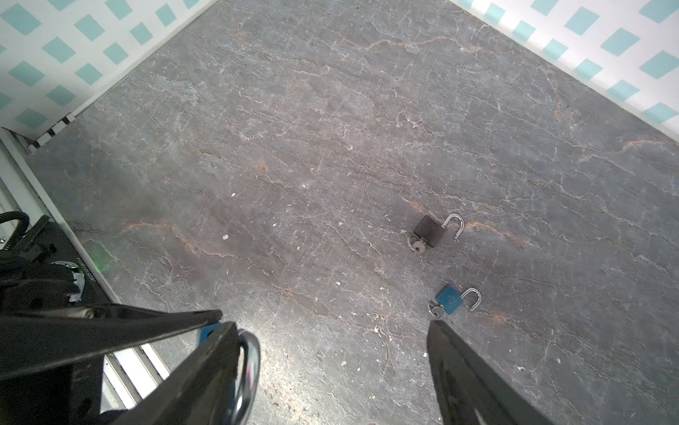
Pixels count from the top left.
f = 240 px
Depth estimate for the small blue padlock seen at [448, 299], please. 11.9 in
Compare the spot at [221, 26] with the small black padlock seen at [428, 232]: which one is closer to the camera? the small black padlock seen at [428, 232]
For the spot at [174, 260] and the spot at [429, 97], which is farther from the camera? the spot at [429, 97]
If I'm looking through this camera, how far away is the spot at [62, 259]? 13.1 in
what is distance between the small black padlock seen at [428, 232] and the spot at [64, 66] 26.1 in
Estimate the camera's range to the spot at [358, 221]. 13.4 in
